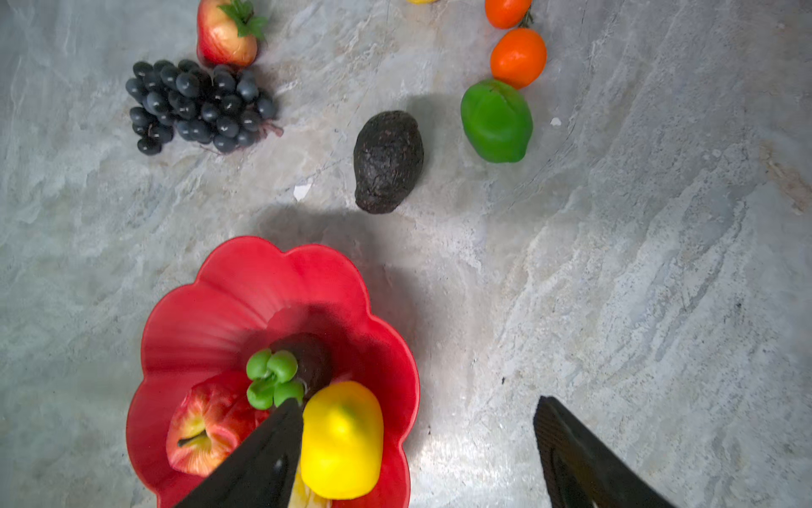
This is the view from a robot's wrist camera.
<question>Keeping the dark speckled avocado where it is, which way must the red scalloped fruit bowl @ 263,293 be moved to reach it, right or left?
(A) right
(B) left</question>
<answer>A</answer>
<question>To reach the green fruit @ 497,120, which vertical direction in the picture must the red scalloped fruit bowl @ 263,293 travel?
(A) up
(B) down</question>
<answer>A</answer>
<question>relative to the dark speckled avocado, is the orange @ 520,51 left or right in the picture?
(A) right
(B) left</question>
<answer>A</answer>
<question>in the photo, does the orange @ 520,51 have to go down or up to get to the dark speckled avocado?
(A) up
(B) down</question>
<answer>B</answer>
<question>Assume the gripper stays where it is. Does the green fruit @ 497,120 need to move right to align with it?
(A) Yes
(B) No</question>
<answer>B</answer>
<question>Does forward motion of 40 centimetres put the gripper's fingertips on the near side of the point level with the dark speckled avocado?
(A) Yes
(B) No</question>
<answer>B</answer>
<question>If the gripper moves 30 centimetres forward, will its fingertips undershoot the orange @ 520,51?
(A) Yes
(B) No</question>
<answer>B</answer>
